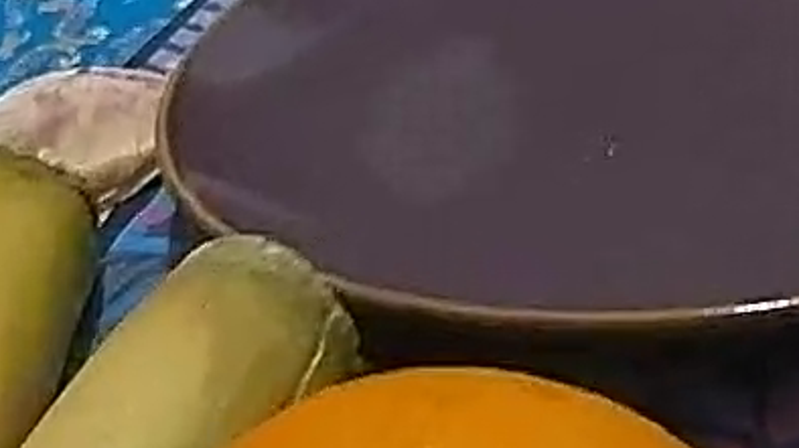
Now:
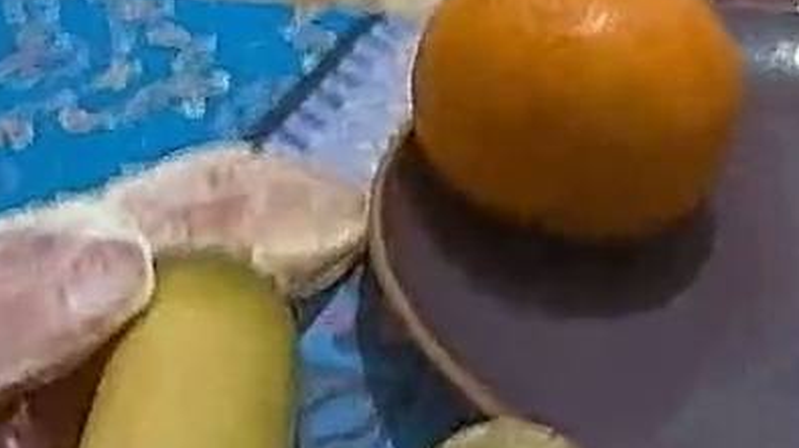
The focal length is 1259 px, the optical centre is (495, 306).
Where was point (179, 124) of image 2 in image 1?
hidden
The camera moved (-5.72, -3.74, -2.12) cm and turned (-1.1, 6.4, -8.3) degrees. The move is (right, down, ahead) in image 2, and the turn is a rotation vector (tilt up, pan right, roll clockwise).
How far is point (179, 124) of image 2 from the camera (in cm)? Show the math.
Same point in image 1: hidden, so can't triangulate
Depth ≈ 32.1 cm
